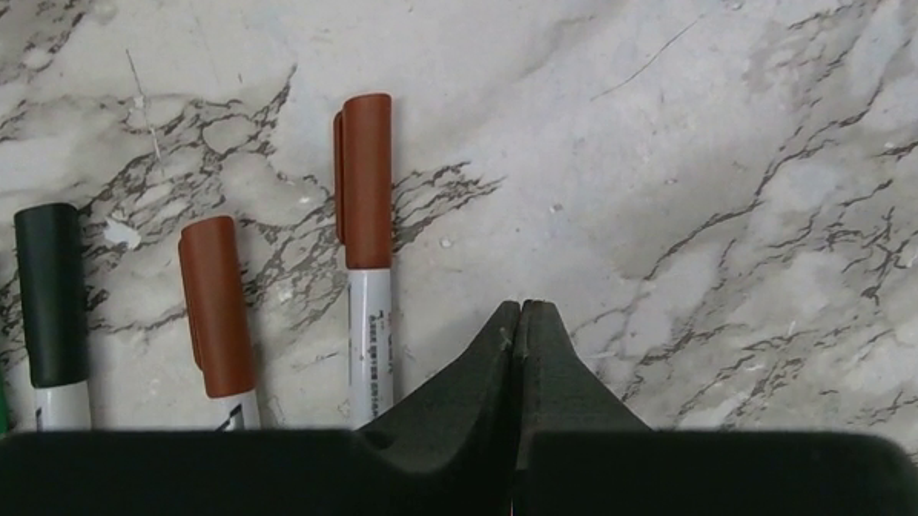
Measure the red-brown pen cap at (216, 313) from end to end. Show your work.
Real span ≈ 4.1 cm
Edges: (203, 220), (229, 395)
Span in pixels = √((229 - 203)² + (395 - 220)²) = 177 px
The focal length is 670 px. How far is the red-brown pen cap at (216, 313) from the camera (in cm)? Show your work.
Depth = focal length × real span / span in pixels = 670 × 4.1 / 177 = 15.5 cm
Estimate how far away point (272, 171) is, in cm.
16.5
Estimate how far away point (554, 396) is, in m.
0.09
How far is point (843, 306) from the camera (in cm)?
18.0
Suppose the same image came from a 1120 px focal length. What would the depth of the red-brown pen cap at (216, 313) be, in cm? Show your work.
Depth = focal length × real span / span in pixels = 1120 × 4.1 / 177 = 25.9 cm
